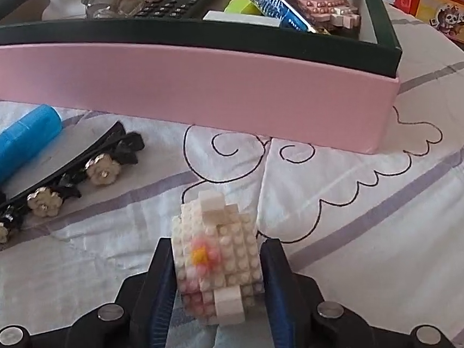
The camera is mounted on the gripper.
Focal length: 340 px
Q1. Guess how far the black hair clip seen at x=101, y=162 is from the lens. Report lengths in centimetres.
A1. 14.5cm

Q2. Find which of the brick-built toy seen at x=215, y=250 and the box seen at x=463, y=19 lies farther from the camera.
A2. the box

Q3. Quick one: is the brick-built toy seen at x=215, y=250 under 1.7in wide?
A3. yes

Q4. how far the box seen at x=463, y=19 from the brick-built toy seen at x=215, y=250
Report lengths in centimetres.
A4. 118.2cm

